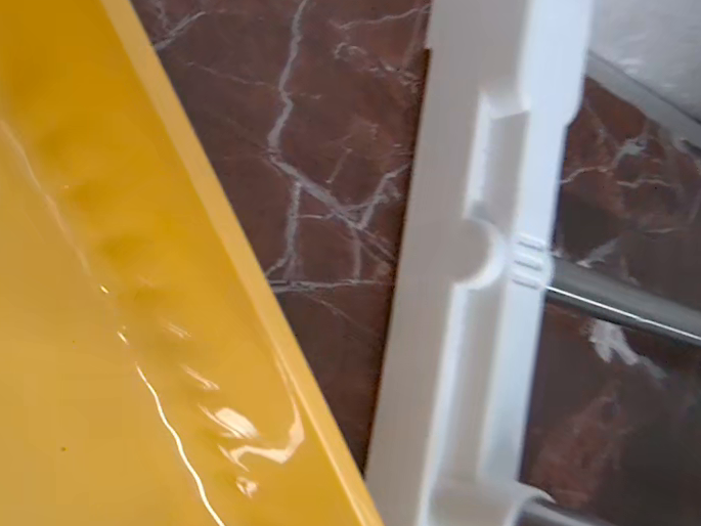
The image puts the spot at column 524, row 344 at a depth of 24.6 cm.
Straight-line distance, the spot at column 374, row 134 to the spot at column 524, row 344: 8.5 cm.
Depth-wise, of the spot at column 132, row 208 and the spot at column 374, row 134, the nearer is the spot at column 132, row 208.
